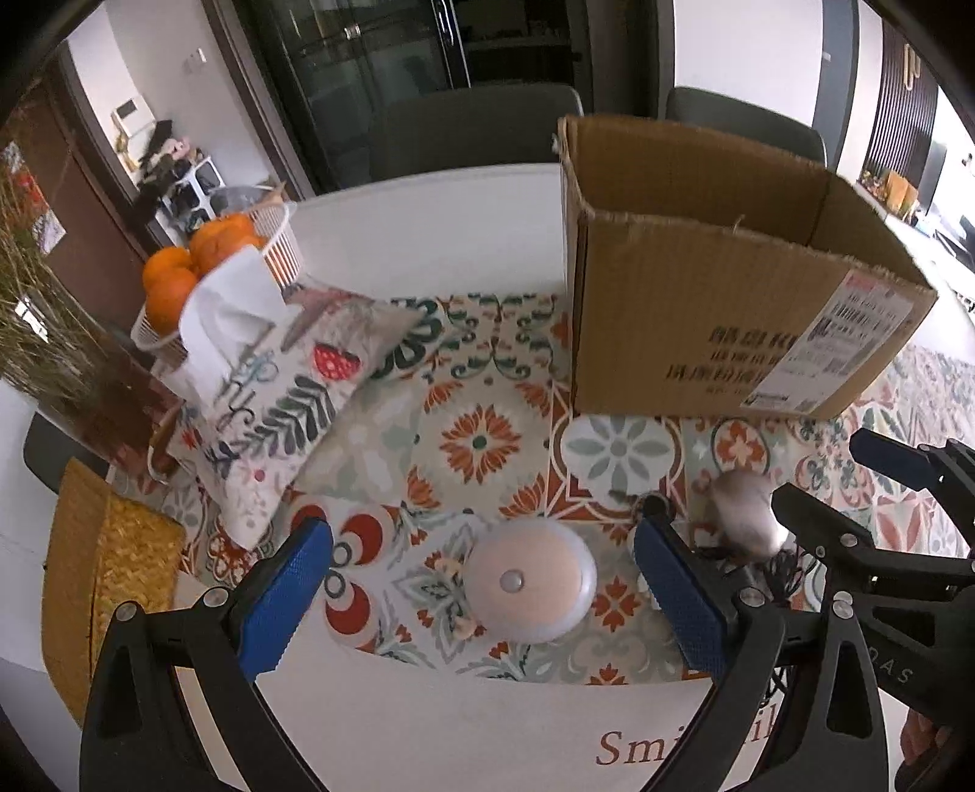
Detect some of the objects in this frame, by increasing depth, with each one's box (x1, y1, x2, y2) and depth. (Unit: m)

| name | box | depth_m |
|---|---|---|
| silver round object | [739, 587, 766, 608] | 0.061 |
| silver round object | [203, 587, 229, 608] | 0.063 |
| brown cardboard box | [559, 116, 937, 418] | 0.129 |
| round white lid | [463, 518, 597, 643] | 0.174 |
| silver round object | [499, 569, 525, 594] | 0.176 |
| floral fabric tissue holder | [167, 277, 422, 550] | 0.218 |
| orange fruit | [194, 225, 262, 278] | 0.278 |
| white plastic basket | [130, 203, 303, 369] | 0.353 |
| dark gray chair | [369, 83, 583, 180] | 0.463 |

